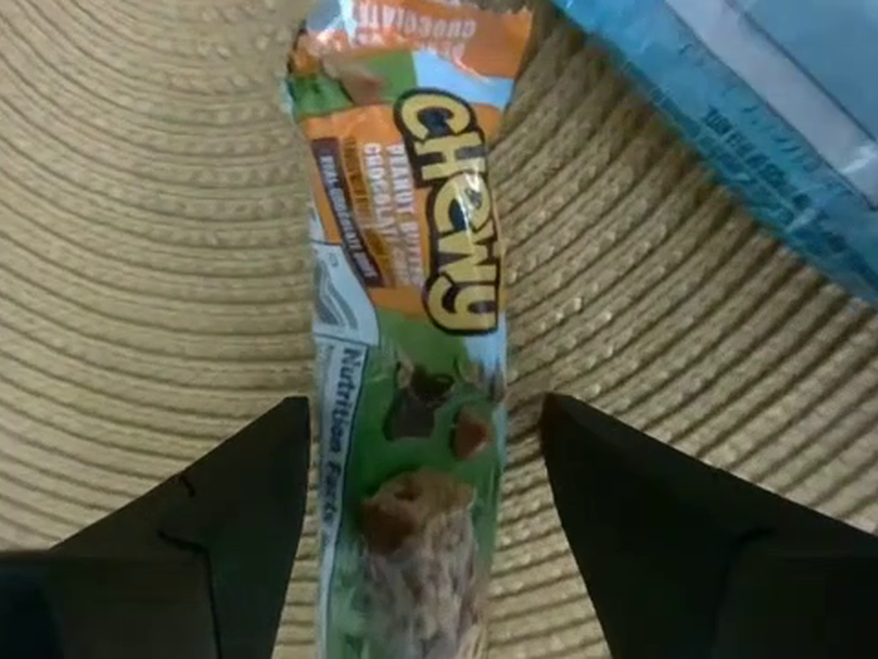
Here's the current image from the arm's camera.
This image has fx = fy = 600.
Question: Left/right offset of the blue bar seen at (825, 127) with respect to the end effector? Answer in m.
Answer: 0.045 m right.

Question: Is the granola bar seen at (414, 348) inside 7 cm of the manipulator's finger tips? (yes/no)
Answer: Yes.

